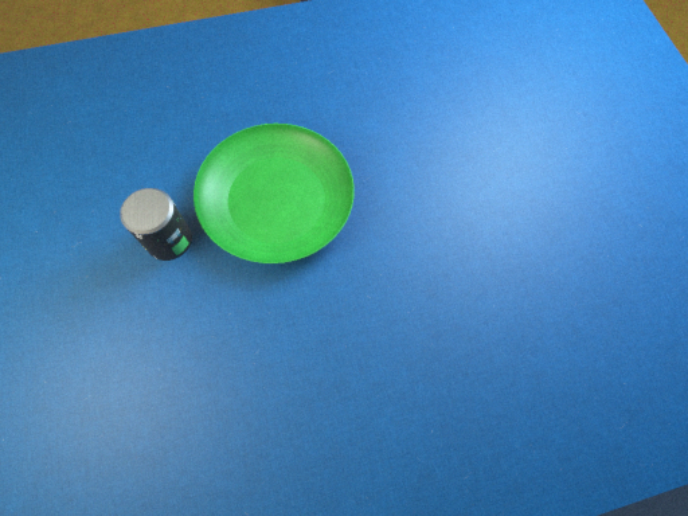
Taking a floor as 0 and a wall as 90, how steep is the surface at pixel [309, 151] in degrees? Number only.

29

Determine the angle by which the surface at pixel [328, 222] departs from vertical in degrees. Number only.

62

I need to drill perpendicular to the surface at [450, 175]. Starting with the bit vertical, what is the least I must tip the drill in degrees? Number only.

0

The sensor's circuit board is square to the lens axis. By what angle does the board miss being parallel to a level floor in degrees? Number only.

22

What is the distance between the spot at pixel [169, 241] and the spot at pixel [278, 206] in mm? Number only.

187

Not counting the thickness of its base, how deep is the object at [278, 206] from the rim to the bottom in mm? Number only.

33

